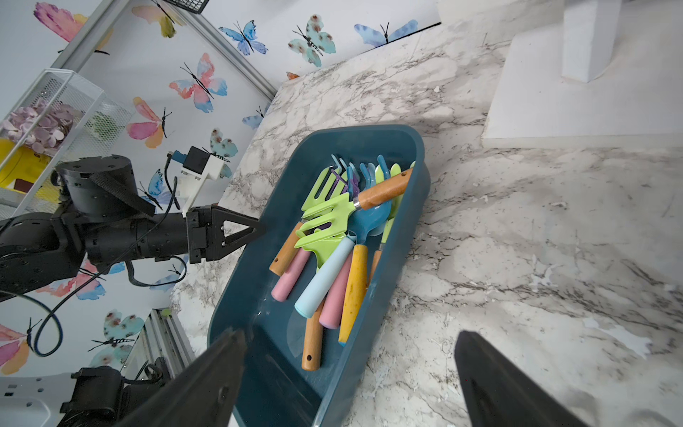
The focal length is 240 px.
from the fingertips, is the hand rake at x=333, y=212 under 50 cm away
Yes.
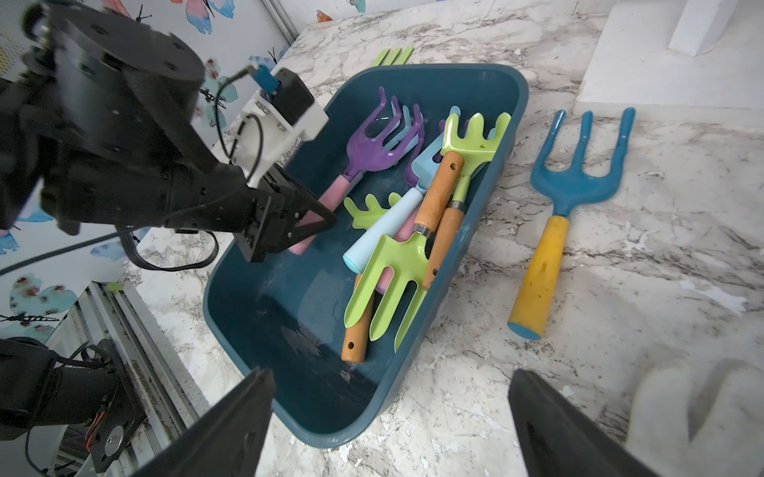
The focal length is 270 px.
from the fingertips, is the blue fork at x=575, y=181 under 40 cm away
Yes.
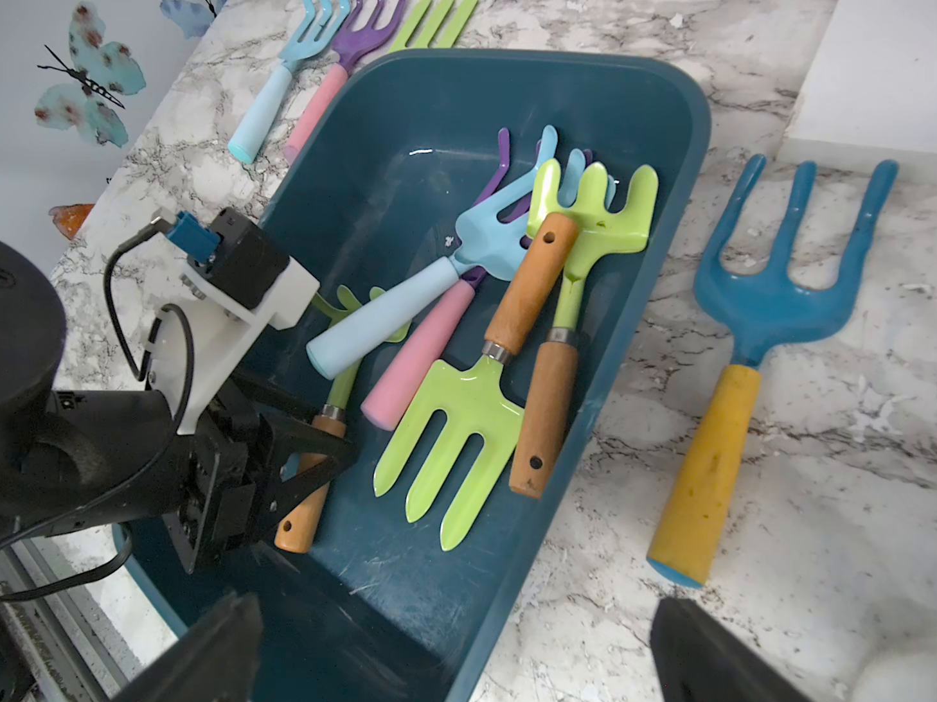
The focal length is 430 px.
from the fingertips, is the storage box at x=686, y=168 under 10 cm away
No.
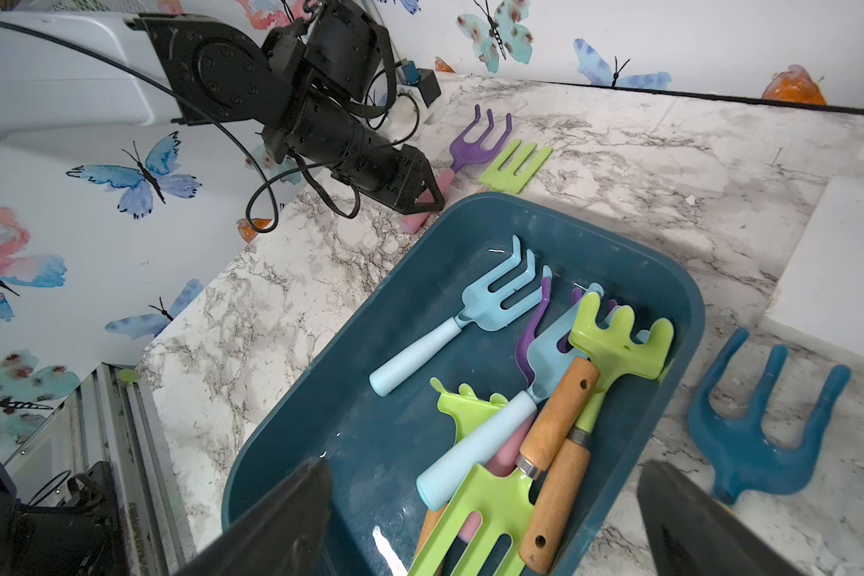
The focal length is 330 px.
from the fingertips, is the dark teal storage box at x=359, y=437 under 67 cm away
Yes.
